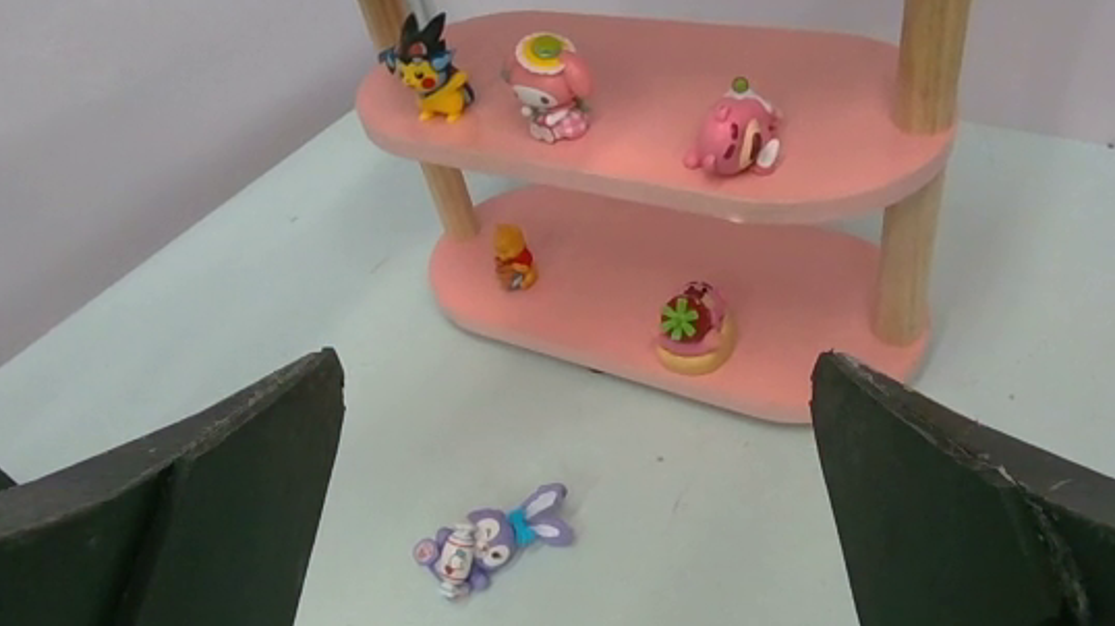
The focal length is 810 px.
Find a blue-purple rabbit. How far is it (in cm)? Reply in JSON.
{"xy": [490, 539], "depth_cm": 47.9}
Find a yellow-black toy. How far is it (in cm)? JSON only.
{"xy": [427, 67], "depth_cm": 48.1}
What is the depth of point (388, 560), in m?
0.508
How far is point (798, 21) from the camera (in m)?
0.781
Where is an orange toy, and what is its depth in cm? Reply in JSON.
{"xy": [512, 258], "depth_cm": 61.3}
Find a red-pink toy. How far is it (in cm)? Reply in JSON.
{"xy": [699, 326], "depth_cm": 50.9}
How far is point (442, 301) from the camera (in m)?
0.643
